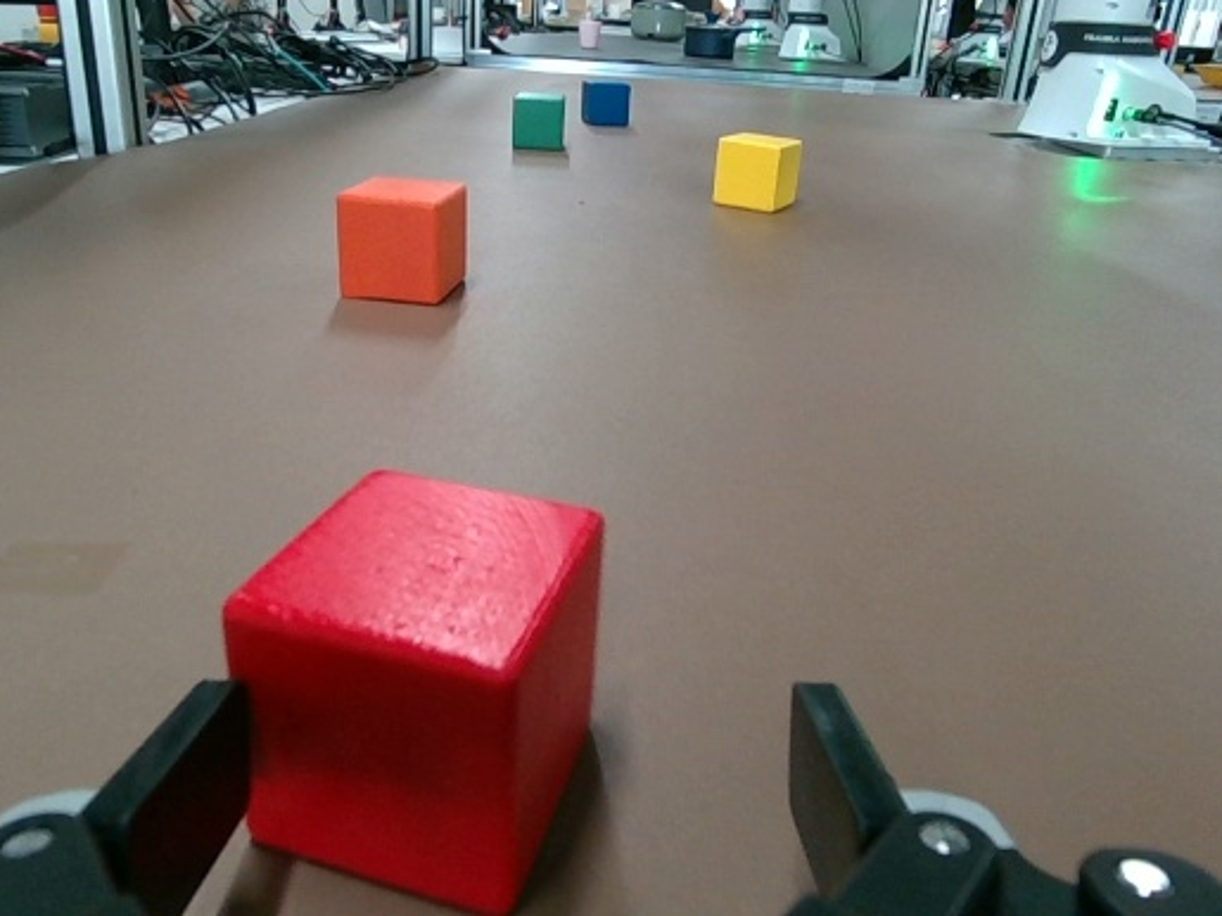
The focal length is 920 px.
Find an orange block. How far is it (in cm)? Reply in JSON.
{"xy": [399, 226], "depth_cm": 41.6}
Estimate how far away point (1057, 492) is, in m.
0.289
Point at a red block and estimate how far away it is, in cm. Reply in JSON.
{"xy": [411, 644], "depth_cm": 13.0}
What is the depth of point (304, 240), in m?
0.525
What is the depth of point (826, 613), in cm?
22.3
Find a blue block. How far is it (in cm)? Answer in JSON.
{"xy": [606, 98], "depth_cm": 111.6}
